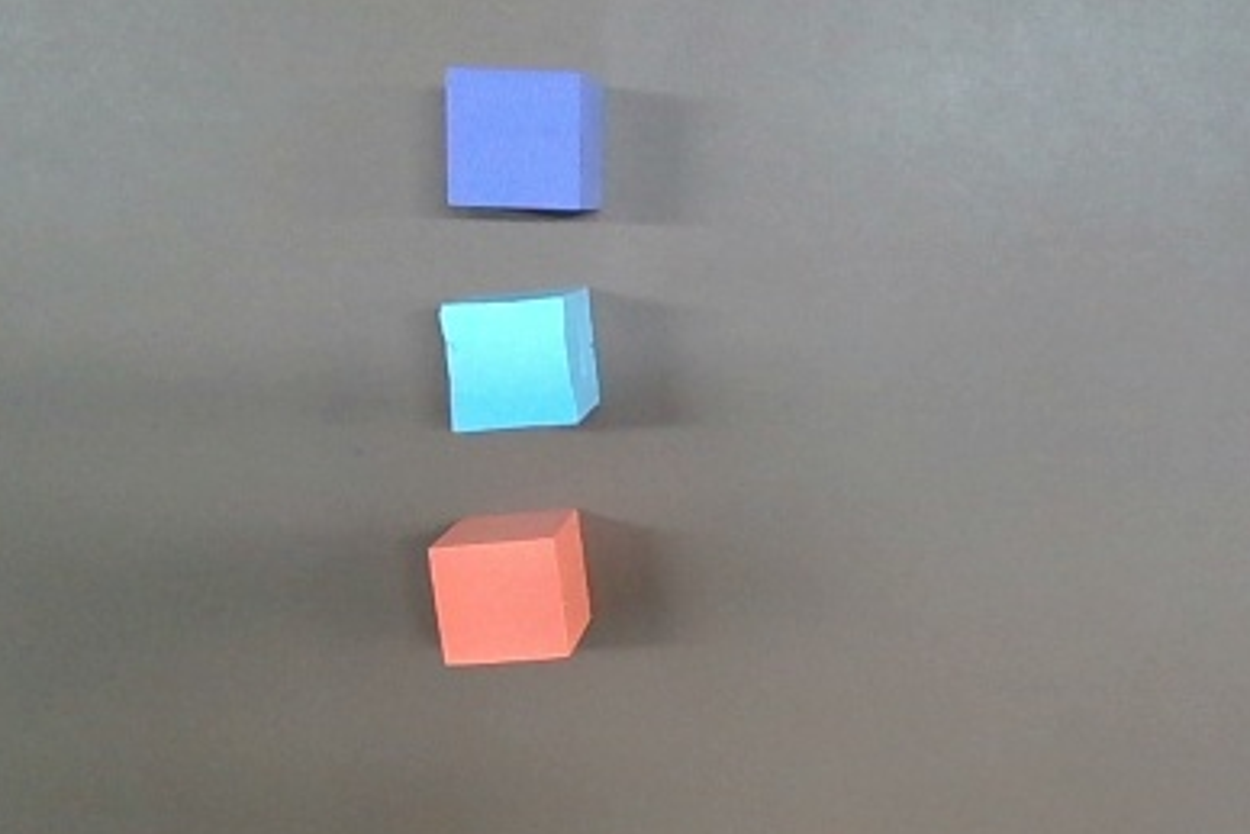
The real width of the orange block at 507,571 is roughly 7.2 cm.
The distance from the orange block at 507,571 to the blue block at 520,127 is 20.7 cm.
